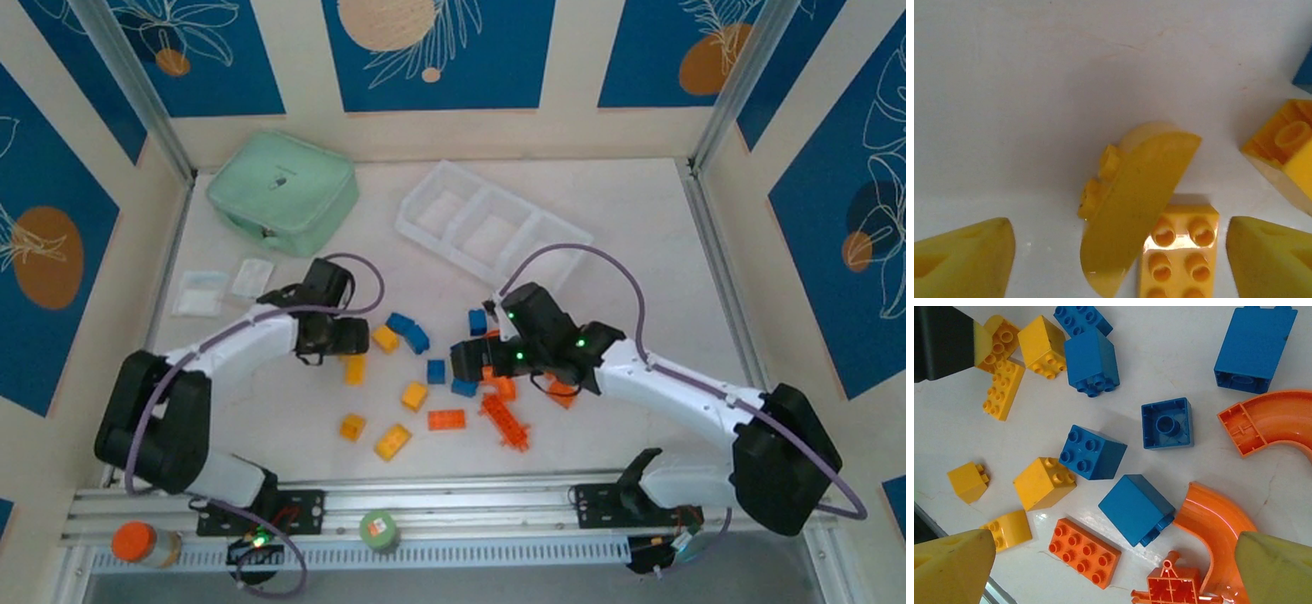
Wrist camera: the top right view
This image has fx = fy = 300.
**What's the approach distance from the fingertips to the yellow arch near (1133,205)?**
0.6 centimeters.

